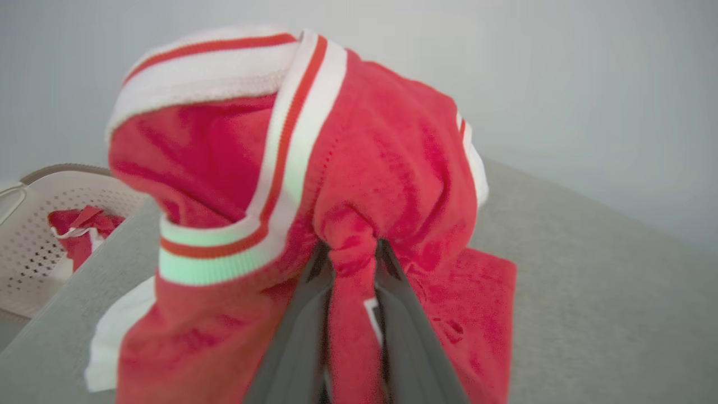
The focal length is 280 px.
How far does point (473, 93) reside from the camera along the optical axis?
38.7cm

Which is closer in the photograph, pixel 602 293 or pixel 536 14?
pixel 602 293

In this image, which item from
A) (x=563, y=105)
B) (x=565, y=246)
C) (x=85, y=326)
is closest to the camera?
(x=85, y=326)

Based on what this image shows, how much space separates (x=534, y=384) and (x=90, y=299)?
11.75 inches

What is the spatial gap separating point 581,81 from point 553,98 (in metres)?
0.034

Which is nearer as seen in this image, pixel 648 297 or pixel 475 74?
pixel 648 297

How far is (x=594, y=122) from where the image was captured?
34.9 centimetres

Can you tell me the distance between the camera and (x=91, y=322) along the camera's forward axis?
17.0 centimetres

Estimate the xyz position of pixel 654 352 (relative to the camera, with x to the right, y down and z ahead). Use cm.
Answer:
(22.4, 11.9, 19.0)

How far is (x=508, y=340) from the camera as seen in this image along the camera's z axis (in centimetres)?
17.5

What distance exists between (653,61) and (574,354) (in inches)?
12.79

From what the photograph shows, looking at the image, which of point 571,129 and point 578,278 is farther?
point 571,129

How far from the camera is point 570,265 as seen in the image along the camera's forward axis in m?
0.229

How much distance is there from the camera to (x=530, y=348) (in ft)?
0.600

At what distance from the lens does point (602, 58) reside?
0.981 feet

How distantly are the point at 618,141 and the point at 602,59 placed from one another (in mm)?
121

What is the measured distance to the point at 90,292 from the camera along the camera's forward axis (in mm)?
181

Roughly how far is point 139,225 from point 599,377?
358 millimetres

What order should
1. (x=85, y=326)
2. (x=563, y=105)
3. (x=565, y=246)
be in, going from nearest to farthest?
(x=85, y=326)
(x=565, y=246)
(x=563, y=105)

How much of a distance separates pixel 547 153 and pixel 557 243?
0.218 metres

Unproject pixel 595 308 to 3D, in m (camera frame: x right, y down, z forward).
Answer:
(0.187, 0.090, 0.207)

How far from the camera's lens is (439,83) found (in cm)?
39.6

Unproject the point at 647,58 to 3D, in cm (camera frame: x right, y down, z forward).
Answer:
(31.9, -14.9, 28.1)
